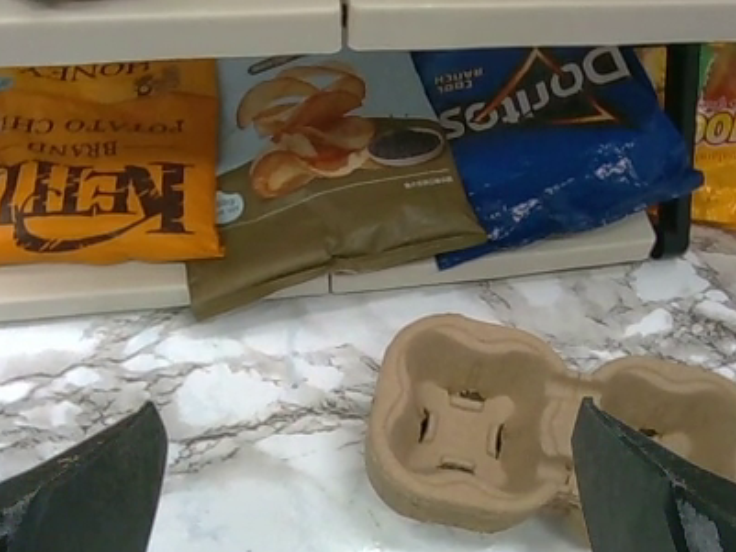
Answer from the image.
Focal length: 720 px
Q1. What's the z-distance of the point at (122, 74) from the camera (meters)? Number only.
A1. 0.521

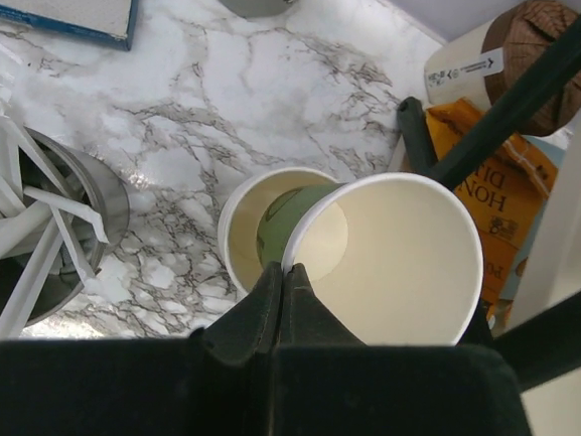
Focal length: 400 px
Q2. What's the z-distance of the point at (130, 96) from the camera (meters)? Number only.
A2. 0.351

